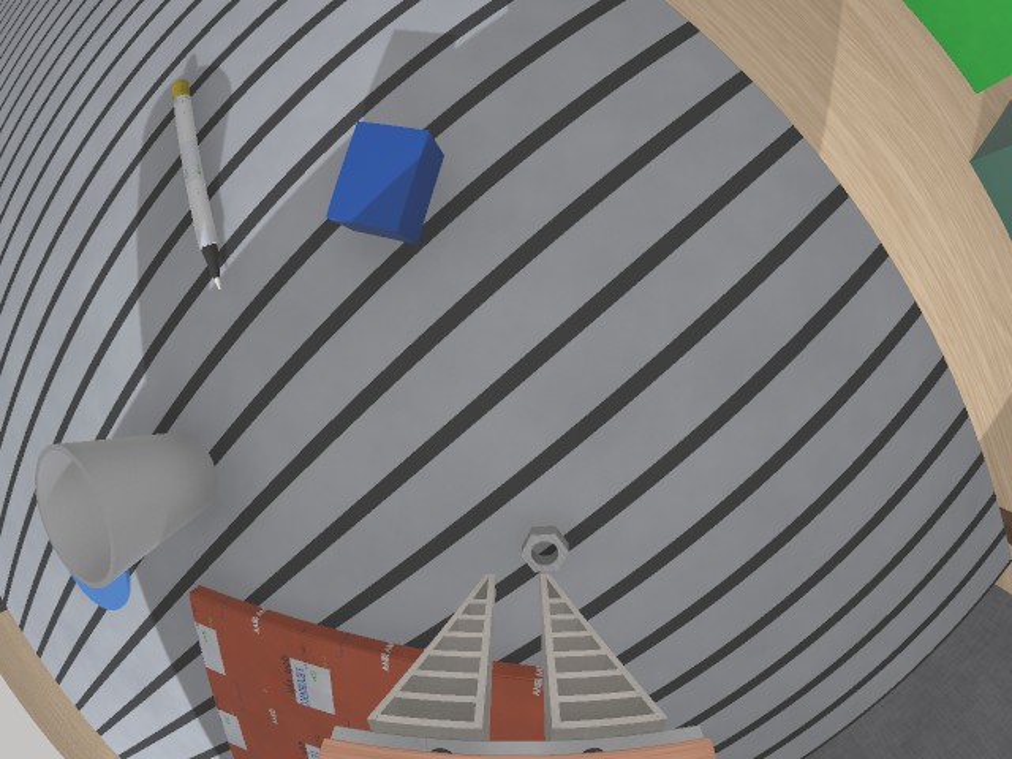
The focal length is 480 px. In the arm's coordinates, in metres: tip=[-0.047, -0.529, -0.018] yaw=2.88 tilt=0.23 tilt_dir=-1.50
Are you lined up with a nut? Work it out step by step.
Nut: at (543, 560)
Going straight down, the gripper lands at: (527, 518)
Gap right in the picture ≈ 0.007 m
Gap up in the picture ≈ -0.019 m
Picture right, in the arm's axes = (cos(yaw), sin(yaw)) = (cos(2.88), sin(2.88)) = (-0.966, 0.259)
Picture up, in the arm's axes = (-sin(yaw), cos(yaw)) = (-0.259, -0.966)
Move = gap right × picture right + gap up × picture up = 0.007 × (-0.966, 0.259) + (-0.019) × (-0.259, -0.966) = (-0.002, 0.020) m
Goal = tip + move = (-0.047, -0.529) + (-0.002, 0.020) = (-0.049, -0.509) m
Length of the move = √((-0.002)² + 0.020²) = 0.02010 m
Lined up (within 0.02 m)? 0.02010 ≥ 0.02, so no
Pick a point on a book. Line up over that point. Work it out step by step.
Book: at (323, 680)
Going straight down, the gripper lands at: (527, 518)
Gap right in the picture ≈ -0.118 m
Gap up in the picture ≈ -0.110 m
Picture right, in the arm's axes = (cos(yaw), sin(yaw)) = (cos(2.88), sin(2.88)) = (-0.966, 0.259)
Picture up, in the arm's axes = (-sin(yaw), cos(yaw)) = (-0.259, -0.966)
Move = gap right × picture right + gap up × picture up = -0.118 × (-0.966, 0.259) + (-0.110) × (-0.259, -0.966) = (0.142, 0.076) m
Goal = tip + move = (-0.047, -0.529) + (0.142, 0.076) = (0.095, -0.453) m
Length of the move = √(0.142² + 0.076²) = 0.161 m
Lined up before the move (within 0.02 m)? 0.161 ≥ 0.02, so no
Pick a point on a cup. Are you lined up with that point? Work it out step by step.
Cup: at (128, 495)
Going straight down, the gripper lands at: (527, 518)
Gap right in the picture ≈ -0.169 m
Gap up in the picture ≈ 0.021 m
Picture right, in the arm's axes = (cos(yaw), sin(yaw)) = (cos(2.88), sin(2.88)) = (-0.966, 0.259)
Picture up, in the arm's axes = (-sin(yaw), cos(yaw)) = (-0.259, -0.966)
Move = gap right × picture right + gap up × picture up = -0.169 × (-0.966, 0.259) + 0.021 × (-0.259, -0.966) = (0.158, -0.064) m
Goal = tip + move = (-0.047, -0.529) + (0.158, -0.064) = (0.111, -0.593) m
Length of the move = √(0.158² + (-0.064)²) = 0.170 m
Lined up (within 0.02 m)? 0.170 ≥ 0.02, so no
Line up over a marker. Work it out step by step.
Marker: at (195, 177)
Going straight down, the gripper lands at: (527, 518)
Gap right in the picture ≈ -0.182 m
Gap up in the picture ≈ 0.179 m
Picture right, in the arm's axes = (cos(yaw), sin(yaw)) = (cos(2.88), sin(2.88)) = (-0.966, 0.259)
Picture up, in the arm's axes = (-sin(yaw), cos(yaw)) = (-0.259, -0.966)
Move = gap right × picture right + gap up × picture up = -0.182 × (-0.966, 0.259) + 0.179 × (-0.259, -0.966) = (0.129, -0.220) m
Goal = tip + move = (-0.047, -0.529) + (0.129, -0.220) = (0.082, -0.749) m
Length of the move = √(0.129² + (-0.220)²) = 0.255 m
Lined up before the move (within 0.02 m)? 0.255 ≥ 0.02, so no
